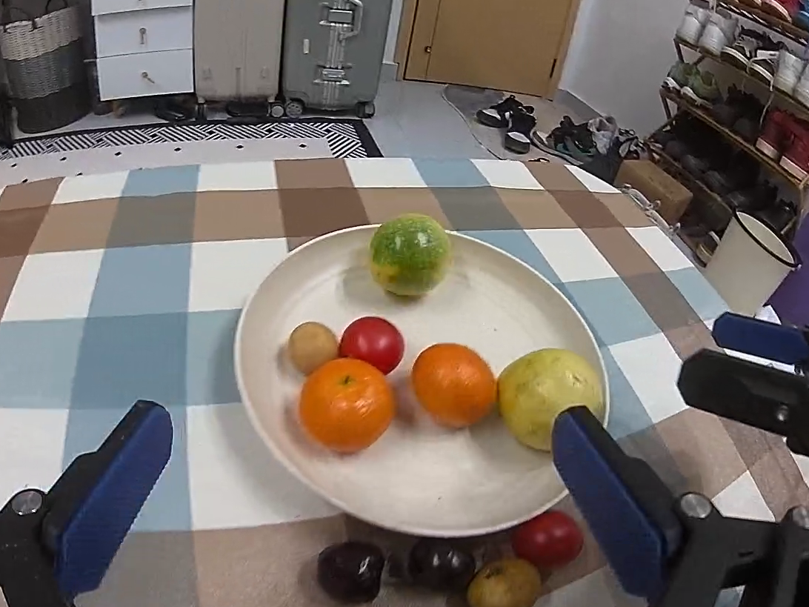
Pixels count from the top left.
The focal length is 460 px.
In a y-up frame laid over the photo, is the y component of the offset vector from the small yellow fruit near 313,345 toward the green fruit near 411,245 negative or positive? positive
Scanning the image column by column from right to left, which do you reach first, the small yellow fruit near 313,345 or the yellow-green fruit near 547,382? the yellow-green fruit
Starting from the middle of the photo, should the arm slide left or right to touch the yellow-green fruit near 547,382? right
